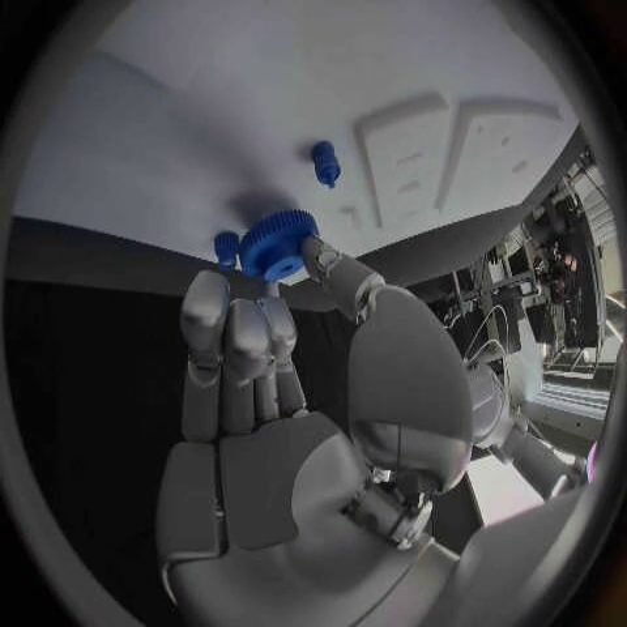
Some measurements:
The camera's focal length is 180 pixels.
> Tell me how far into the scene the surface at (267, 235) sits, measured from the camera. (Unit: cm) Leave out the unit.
10.5
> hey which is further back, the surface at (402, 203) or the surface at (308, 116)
surface at (402, 203)
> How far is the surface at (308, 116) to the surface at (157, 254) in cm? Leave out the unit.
16.4
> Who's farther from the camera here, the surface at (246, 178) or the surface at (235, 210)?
surface at (235, 210)
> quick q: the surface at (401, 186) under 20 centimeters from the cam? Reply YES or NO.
YES
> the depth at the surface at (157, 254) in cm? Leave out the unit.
13.1
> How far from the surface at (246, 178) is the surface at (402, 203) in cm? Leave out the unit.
12.6
